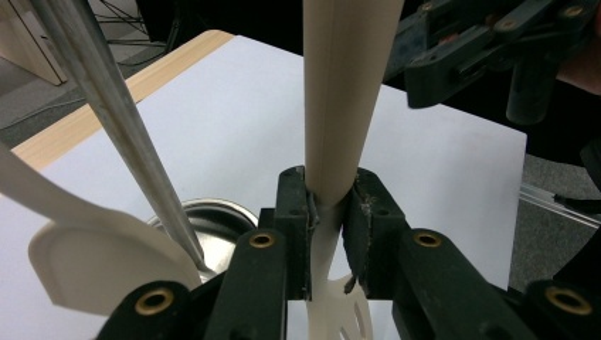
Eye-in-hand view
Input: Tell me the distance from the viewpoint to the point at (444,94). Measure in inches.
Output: Maybe 5.4in.
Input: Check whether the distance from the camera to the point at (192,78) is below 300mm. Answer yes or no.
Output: no
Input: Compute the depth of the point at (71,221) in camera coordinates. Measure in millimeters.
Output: Around 128mm.
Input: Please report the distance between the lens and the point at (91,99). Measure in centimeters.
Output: 13.3cm, roughly.
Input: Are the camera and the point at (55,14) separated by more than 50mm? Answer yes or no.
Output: yes
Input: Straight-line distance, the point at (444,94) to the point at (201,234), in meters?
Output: It's about 0.259m.
